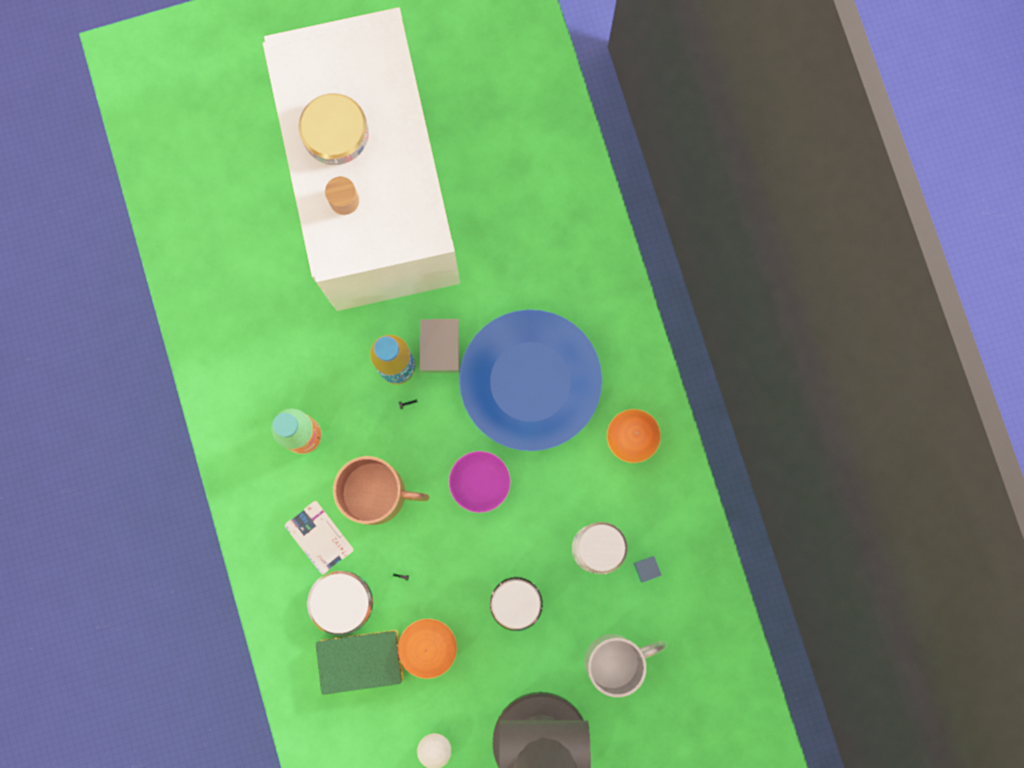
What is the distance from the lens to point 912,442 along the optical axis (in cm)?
152.9

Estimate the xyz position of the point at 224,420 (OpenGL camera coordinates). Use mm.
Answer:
(-396, -50, -1850)

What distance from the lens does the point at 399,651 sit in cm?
176.3

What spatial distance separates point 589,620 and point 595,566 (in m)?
0.142

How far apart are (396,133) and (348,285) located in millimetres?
204

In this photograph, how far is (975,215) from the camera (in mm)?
2611

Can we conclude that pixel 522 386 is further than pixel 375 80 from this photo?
Yes

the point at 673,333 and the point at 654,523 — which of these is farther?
the point at 673,333

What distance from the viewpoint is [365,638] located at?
177.7 cm

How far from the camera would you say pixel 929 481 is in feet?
4.959

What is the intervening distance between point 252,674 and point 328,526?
0.785 m

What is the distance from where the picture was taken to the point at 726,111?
74.92 inches

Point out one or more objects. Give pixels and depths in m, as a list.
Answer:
- bottle (392,359): 1.708 m
- cube (647,569): 1.797 m

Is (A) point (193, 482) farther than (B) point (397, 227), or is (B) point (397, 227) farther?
(A) point (193, 482)

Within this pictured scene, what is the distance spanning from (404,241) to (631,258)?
36.2cm

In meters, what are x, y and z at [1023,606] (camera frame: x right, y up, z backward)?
(0.511, -0.222, -1.341)

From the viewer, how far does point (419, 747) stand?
1.762m

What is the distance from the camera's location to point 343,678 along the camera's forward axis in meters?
1.771
